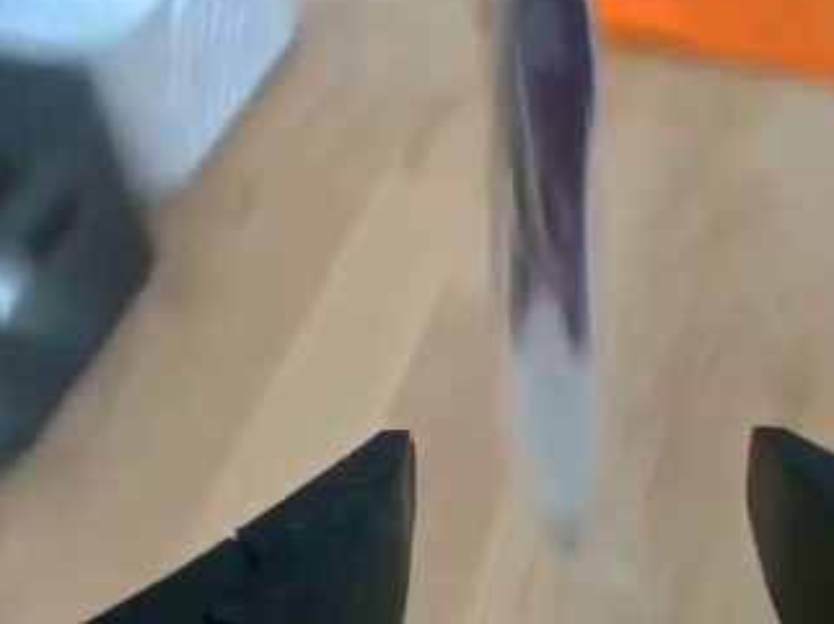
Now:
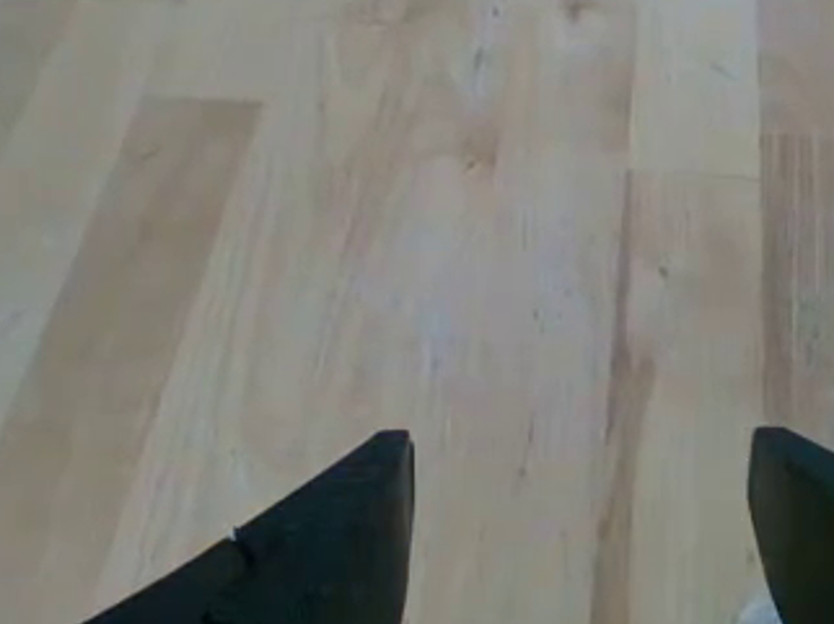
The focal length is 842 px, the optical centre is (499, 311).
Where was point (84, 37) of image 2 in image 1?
[385, 216]
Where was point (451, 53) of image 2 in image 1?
[757, 282]
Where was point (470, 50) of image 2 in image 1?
[776, 282]
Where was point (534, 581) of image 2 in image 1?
out of view
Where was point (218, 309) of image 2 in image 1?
[521, 537]
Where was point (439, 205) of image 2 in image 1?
hidden
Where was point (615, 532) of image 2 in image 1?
out of view
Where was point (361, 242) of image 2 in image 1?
[669, 483]
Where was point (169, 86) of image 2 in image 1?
[469, 279]
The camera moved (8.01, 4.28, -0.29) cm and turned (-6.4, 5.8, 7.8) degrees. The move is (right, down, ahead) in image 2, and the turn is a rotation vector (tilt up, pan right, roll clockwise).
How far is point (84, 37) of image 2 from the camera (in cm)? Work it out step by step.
Same point in image 1: (385, 216)
Lens distortion: small
Corrected for the turn = (385, 216) rotated by (6.4, -5.8, -7.8) degrees = (275, 140)
Shift in x = 275 - 84 = 191 px
Pixels from centre = 275 - 499 = -224 px
Depth = (focal length · move right - pixels from centre · move ahead) / shift = (842 · 8.01 - (-224) · (-0.29)) / 191 = (6744.42 - 64.96) / 191 = 6679.46 / 191 = 35.0 cm
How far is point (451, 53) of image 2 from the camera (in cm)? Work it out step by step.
Same point in image 1: (757, 282)
Lens distortion: small
Corrected for the turn = (757, 282) rotated by (6.4, -5.8, -7.8) degrees = (656, 160)
Shift in x = 656 - 451 = 205 px
Pixels from centre = 656 - 499 = 157 px
Depth = (focal length · move right - pixels from centre · move ahead) / shift = (842 · 8.01 - 157 · (-0.29)) / 205 = (6744.42 - (-45.53)) / 205 = 6789.95 / 205 = 33.1 cm
